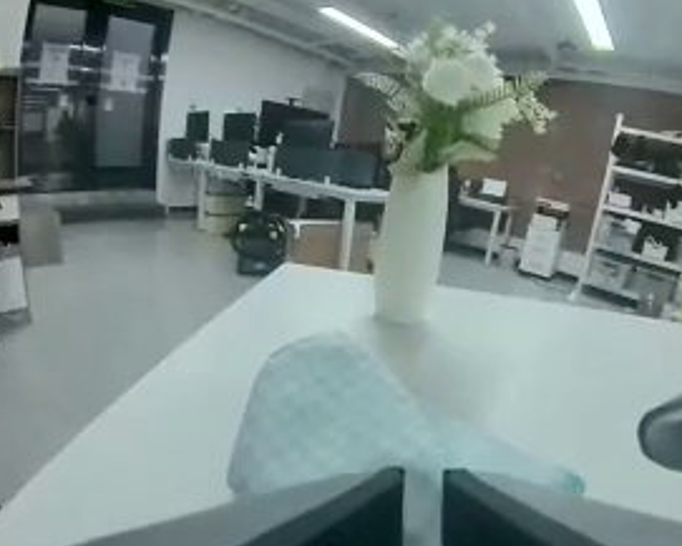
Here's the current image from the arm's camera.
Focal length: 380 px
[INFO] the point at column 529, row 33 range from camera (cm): 349
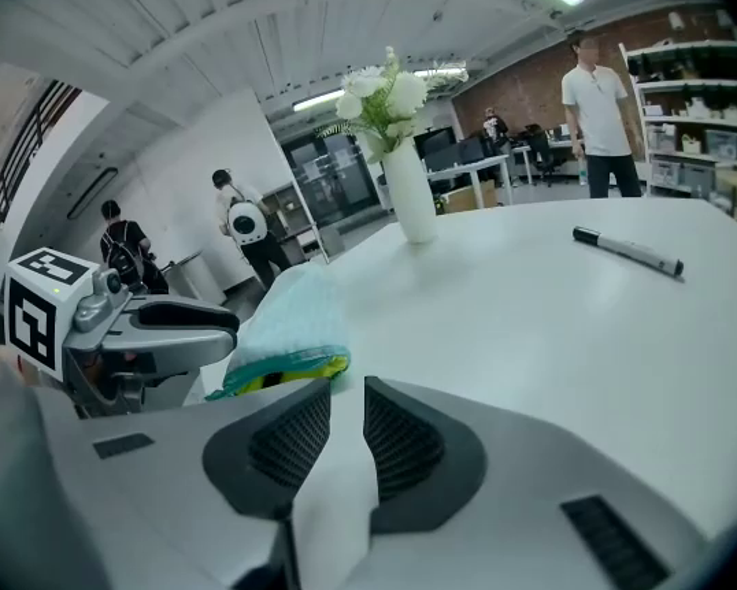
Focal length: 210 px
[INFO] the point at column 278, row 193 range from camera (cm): 227
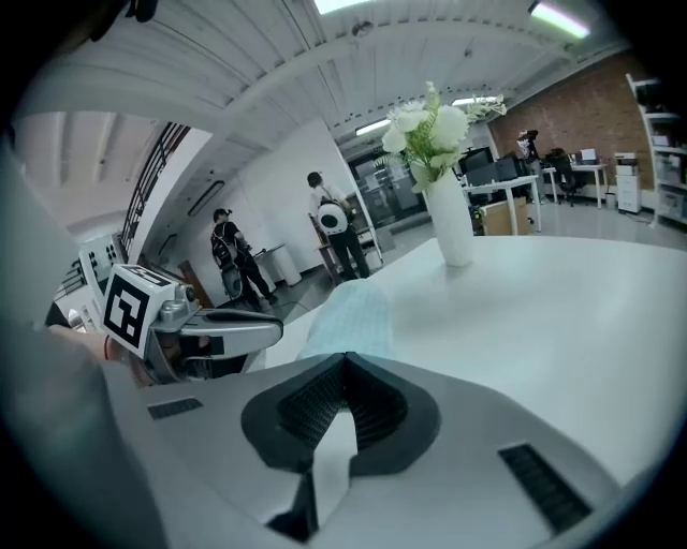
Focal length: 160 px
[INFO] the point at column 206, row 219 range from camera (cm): 289
